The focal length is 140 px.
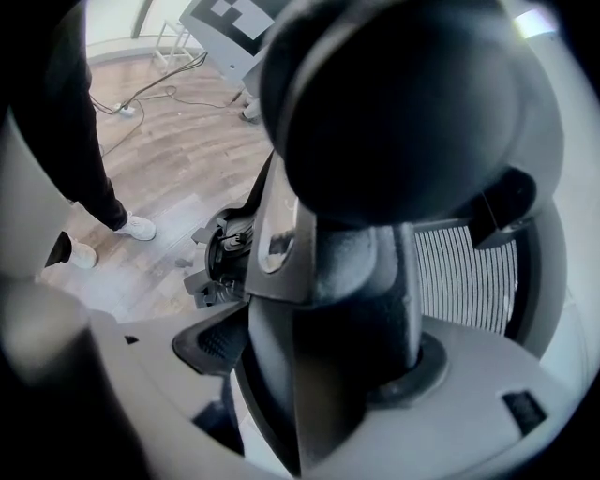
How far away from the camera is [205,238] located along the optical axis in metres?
0.410

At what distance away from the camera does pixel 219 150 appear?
922 millimetres

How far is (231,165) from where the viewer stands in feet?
3.245

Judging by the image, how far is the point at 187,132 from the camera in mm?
728

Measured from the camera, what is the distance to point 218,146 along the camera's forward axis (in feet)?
2.999

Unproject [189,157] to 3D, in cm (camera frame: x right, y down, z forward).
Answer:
(-77.4, -55.8, 74.9)

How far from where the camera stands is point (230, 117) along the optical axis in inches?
39.25

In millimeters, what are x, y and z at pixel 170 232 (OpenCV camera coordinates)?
(-761, -38, 645)

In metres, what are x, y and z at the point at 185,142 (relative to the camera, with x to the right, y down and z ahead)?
(-0.827, -0.680, 0.719)

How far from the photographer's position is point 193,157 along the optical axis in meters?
0.768

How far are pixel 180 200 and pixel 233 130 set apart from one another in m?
0.813

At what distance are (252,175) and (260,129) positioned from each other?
601 mm

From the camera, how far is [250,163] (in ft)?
3.716

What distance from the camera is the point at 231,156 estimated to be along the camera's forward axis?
39.08 inches

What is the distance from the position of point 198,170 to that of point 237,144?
0.454 m

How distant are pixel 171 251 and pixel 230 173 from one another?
69.8cm
